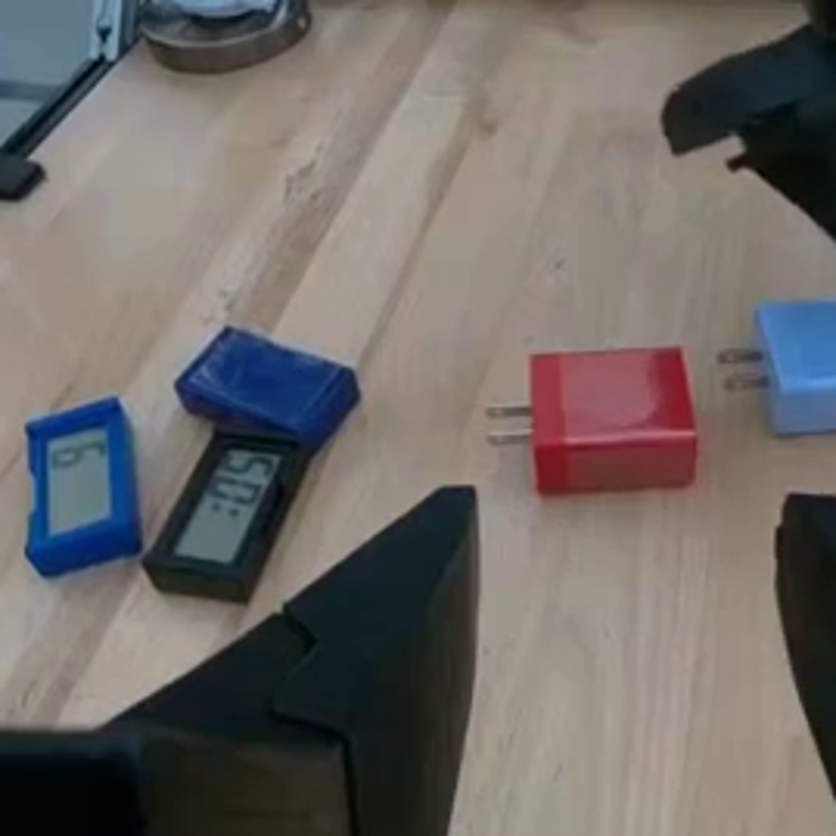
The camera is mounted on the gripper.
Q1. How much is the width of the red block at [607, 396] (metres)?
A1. 0.054 metres

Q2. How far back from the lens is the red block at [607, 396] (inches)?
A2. 13.6 inches

